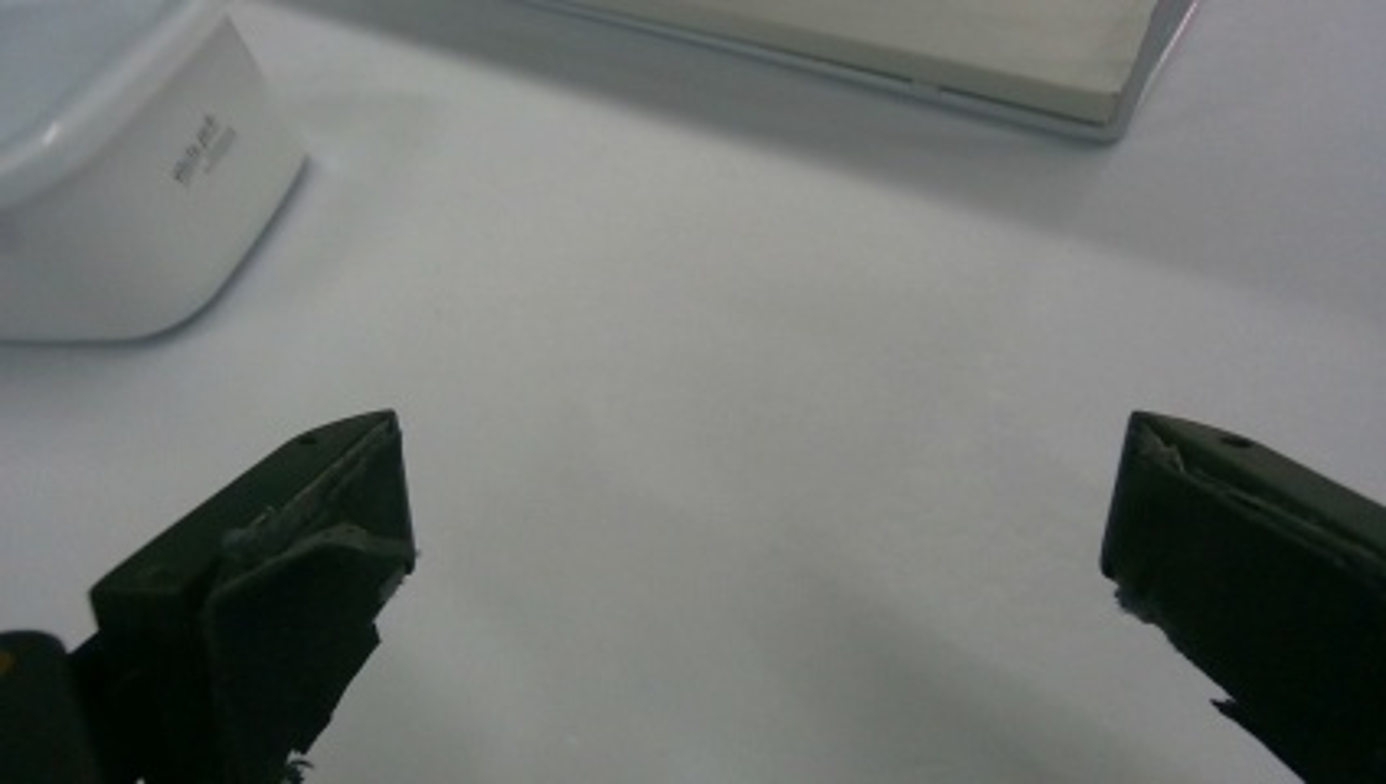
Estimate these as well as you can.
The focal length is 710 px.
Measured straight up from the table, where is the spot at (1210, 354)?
Its height is 0.0 cm.
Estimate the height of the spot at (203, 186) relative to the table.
Its height is 2.7 cm.
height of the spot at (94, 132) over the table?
Its height is 5.7 cm.
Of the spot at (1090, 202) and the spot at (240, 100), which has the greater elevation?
The spot at (240, 100) is higher.
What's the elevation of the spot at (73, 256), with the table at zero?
It's 3.2 cm up.
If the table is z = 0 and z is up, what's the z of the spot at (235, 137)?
It's 2.9 cm up.
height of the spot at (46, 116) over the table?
It's 6.3 cm up.
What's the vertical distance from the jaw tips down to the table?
The drop is 5.0 cm.
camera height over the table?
It's 14.7 cm up.
